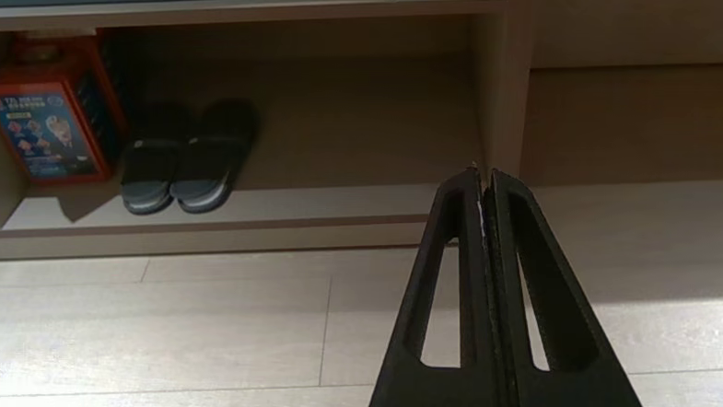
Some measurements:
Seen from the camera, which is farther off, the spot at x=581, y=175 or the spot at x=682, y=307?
spot at x=581, y=175
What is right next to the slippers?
A red container with a blue printed panel, on their left.
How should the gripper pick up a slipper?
Open the fingers, then pinch one slipper gently by its near edge and lift it clear of the other.
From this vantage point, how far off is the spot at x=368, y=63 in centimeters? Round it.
127
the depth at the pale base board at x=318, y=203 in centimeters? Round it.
99
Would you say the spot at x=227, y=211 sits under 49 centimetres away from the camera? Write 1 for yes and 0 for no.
0
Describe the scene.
A black two-fingered gripper points toward a low wooden cabinet with an open bottom compartment. Inside it are a pair of dark slippers and, at the left, a red container with a blue printed panel. The floor in front is covered in pale wood-look planks.
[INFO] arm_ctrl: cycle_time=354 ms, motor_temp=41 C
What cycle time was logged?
354 ms
